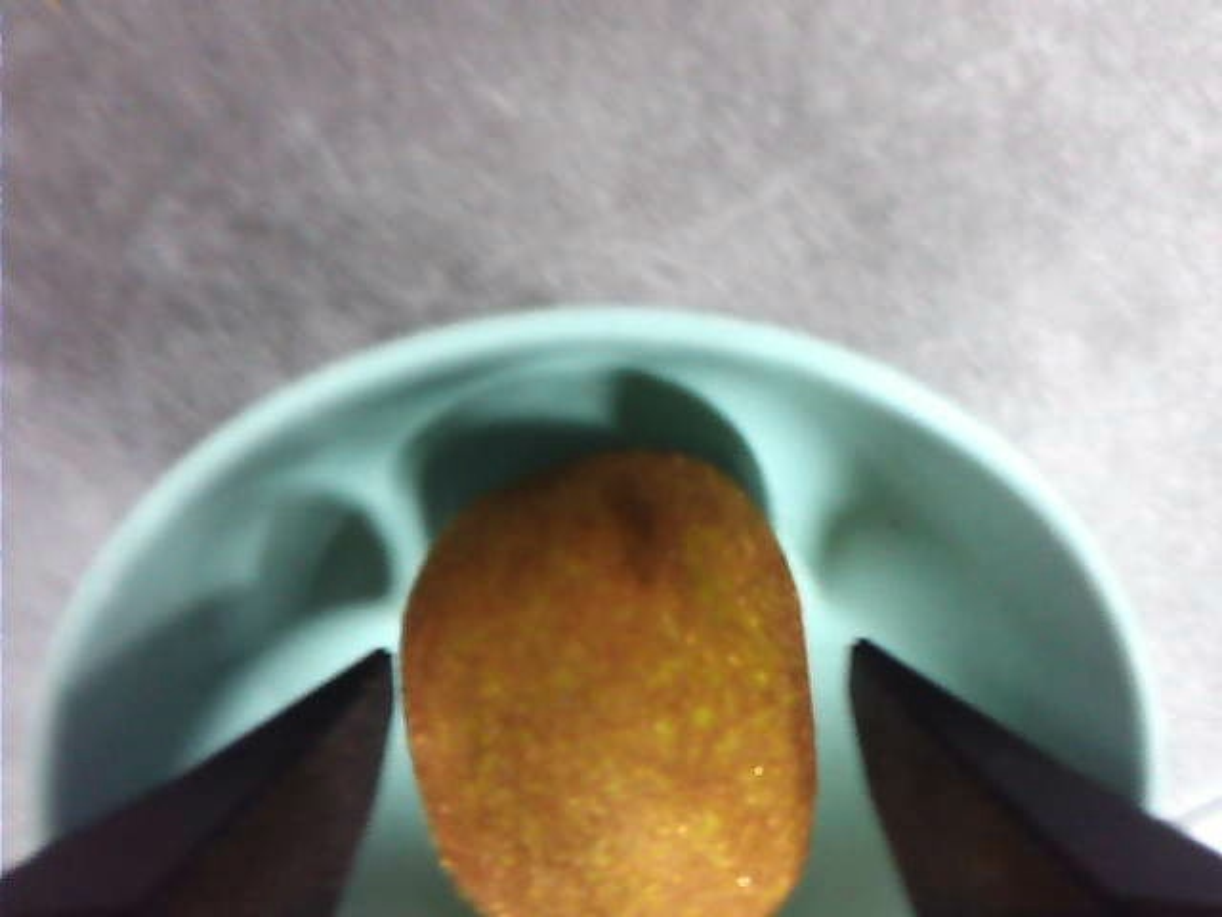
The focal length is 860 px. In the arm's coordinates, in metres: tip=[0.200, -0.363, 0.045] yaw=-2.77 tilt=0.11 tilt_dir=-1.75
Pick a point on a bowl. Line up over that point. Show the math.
Bowl: pixel (953, 499)
Going straight down, the gripper lands at: (632, 668)
Gap right in the image ~ 0.047 m
Gap up in the image ~ 0.021 m
Image right, in the arm's axes = (cos(yaw), sin(yaw)) = (cos(-2.77), sin(-2.77)) = (-0.932, -0.363)
Image up, in the arm's axes = (-sin(yaw), cos(yaw)) = (0.363, -0.932)
Move = gap right * image right + gap up * image up = 0.047 * (-0.932, -0.363) + 0.021 * (0.363, -0.932) = (-0.036, -0.037) m
Goal = tip + move = (0.200, -0.363) + (-0.036, -0.037) = (0.164, -0.400) m
Length of the move = sqrt((-0.036)**2 + (-0.037)**2) = 0.052 m
Lined up before moving (within 0.02 m)? 0.052 >= 0.02, so no
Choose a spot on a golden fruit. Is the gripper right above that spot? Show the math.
Golden fruit: pixel (611, 667)
Going straight down, the gripper lands at: (632, 668)
Gap right in the image ~ -0.004 m
Gap up in the image ~ 0.014 m
Image right, in the arm's axes = (cos(yaw), sin(yaw)) = (cos(-2.77), sin(-2.77)) = (-0.932, -0.363)
Image up, in the arm's axes = (-sin(yaw), cos(yaw)) = (0.363, -0.932)
Move = gap right * image right + gap up * image up = -0.004 * (-0.932, -0.363) + 0.014 * (0.363, -0.932) = (0.009, -0.012) m
Goal = tip + move = (0.200, -0.363) + (0.009, -0.012) = (0.209, -0.375) m
Length of the move = sqrt(0.009**2 + (-0.012)**2) = 0.015 m
Lined up (within 0.02 m)? 0.015 < 0.02, so yes
